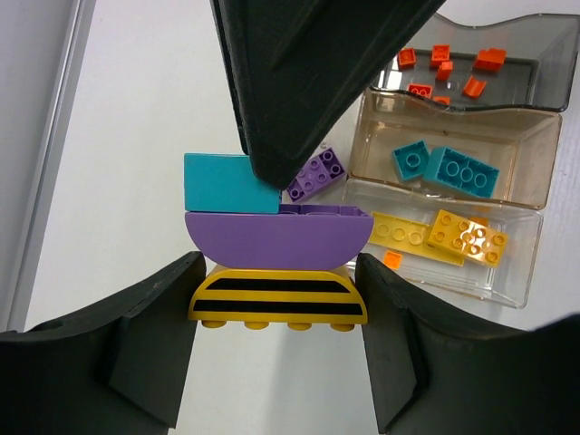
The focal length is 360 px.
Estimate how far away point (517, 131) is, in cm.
33.1
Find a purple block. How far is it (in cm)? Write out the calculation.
Position in the image: (304, 237)
Edge pixels: (191, 237), (368, 237)
Span in the image = 368 - 191 = 177 px
Physical span: about 5.9 cm
Distance from the camera = focal length * physical span / span in the image = 360 * 5.9 / 177 = 12.0 cm
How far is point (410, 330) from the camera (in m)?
0.08
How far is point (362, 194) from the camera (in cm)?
36.9
